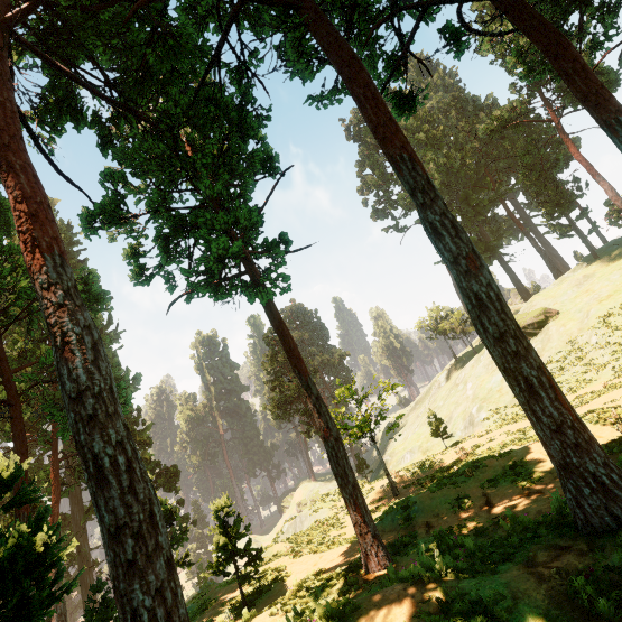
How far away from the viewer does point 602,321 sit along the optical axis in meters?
30.5

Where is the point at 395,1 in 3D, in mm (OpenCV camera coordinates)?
(2681, -9978, 11399)

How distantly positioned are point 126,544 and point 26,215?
5.17m

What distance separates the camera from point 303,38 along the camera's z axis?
419 inches

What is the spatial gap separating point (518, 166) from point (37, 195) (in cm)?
6872

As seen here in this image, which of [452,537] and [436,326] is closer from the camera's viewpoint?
[452,537]

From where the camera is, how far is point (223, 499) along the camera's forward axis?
13.1 m

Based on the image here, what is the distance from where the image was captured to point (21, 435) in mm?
17186

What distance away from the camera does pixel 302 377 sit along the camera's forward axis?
39.7 feet

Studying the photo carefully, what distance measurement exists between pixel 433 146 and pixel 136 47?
208 ft

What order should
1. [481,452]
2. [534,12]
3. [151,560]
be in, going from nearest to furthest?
[151,560], [534,12], [481,452]

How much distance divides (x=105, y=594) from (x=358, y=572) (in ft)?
43.9

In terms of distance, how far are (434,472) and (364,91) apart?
2314 cm

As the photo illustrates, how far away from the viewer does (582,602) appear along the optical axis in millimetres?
4955

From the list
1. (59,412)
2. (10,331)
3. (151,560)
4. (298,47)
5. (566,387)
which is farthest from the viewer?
(10,331)

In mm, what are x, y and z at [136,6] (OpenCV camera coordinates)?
(-3864, -6726, 7550)

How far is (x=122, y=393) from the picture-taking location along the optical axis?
62.5 ft

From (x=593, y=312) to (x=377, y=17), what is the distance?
32.7m

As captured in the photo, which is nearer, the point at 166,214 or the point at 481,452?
the point at 166,214

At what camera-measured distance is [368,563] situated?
1056 centimetres

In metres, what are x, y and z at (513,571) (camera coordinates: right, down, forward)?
(3.33, 4.28, 6.20)

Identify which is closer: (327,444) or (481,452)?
(327,444)

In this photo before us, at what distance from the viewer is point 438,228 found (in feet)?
25.3
